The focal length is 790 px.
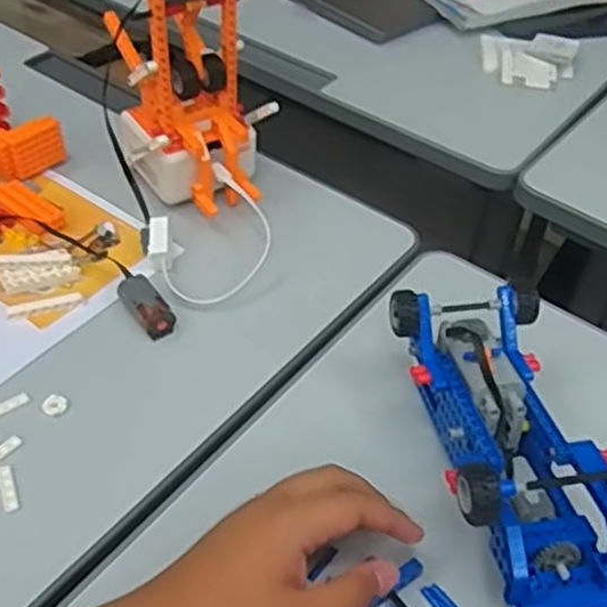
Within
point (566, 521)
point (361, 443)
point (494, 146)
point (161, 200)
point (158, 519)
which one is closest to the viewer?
point (566, 521)

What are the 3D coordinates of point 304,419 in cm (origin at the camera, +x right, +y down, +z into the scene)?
(0.1, 7.7, 52.7)

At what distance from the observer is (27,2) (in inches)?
97.86

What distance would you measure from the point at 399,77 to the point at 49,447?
57.4 centimetres

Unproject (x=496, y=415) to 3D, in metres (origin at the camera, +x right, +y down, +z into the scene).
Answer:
(0.112, 0.065, 0.456)

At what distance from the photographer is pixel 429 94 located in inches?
33.99

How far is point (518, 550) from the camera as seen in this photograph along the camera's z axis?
0.393 m

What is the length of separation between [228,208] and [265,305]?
11.6cm

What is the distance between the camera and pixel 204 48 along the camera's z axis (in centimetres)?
62.5

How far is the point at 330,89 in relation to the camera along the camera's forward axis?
84.6cm

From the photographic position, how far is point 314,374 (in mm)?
554

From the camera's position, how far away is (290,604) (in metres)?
0.376

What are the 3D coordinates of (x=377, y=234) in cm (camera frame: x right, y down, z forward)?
(6.1, -5.7, 65.6)

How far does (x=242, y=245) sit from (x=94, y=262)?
0.117 meters

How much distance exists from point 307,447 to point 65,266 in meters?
0.241

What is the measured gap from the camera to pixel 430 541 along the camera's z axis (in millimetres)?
469

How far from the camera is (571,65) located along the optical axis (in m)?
0.885

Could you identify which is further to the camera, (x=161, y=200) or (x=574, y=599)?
(x=161, y=200)

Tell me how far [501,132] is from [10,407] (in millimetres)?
561

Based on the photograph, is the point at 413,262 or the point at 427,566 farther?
the point at 413,262

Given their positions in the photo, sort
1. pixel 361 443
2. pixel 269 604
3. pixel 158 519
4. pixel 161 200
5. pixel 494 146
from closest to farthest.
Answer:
1. pixel 269 604
2. pixel 158 519
3. pixel 361 443
4. pixel 161 200
5. pixel 494 146

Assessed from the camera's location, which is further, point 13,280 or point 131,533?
point 13,280

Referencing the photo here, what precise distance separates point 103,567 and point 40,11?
2386 mm
